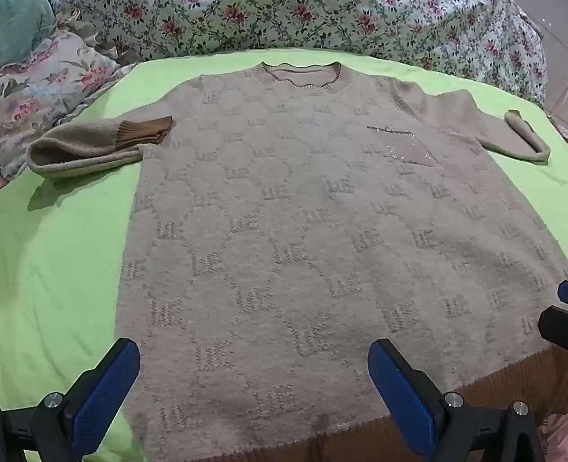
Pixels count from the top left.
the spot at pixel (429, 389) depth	7.0 cm.
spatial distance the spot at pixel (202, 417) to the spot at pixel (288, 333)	8.4 cm.
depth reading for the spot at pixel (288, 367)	17.3 cm.
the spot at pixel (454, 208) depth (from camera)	29.0 cm.
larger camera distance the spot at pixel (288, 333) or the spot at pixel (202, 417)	The spot at pixel (288, 333).
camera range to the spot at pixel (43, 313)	19.5 cm.
